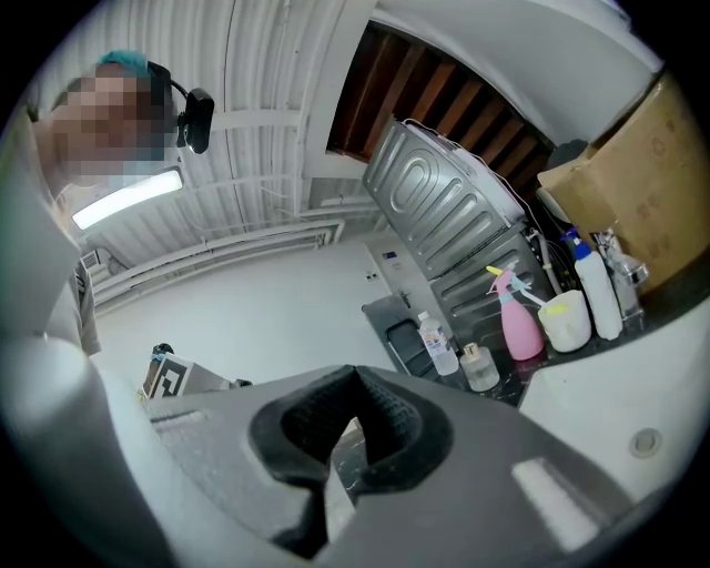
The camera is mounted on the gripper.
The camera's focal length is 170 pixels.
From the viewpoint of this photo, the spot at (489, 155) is 121.2 centimeters away.
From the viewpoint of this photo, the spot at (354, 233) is 291.0 centimeters away.
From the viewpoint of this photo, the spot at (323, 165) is 150.1 centimeters away.
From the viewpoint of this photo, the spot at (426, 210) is 75.3 centimeters away.
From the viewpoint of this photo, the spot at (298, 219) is 213.5 centimeters away.
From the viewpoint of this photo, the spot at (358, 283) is 246.6 centimeters away.
